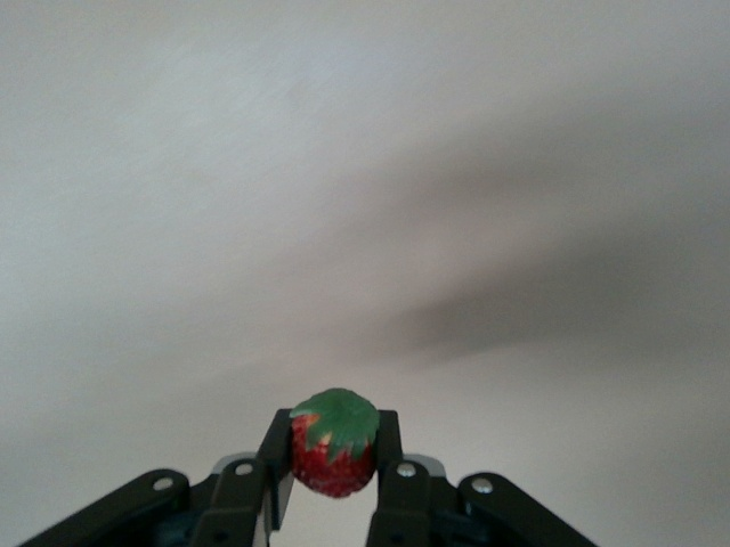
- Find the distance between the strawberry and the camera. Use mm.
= 130
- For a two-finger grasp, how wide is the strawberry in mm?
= 25
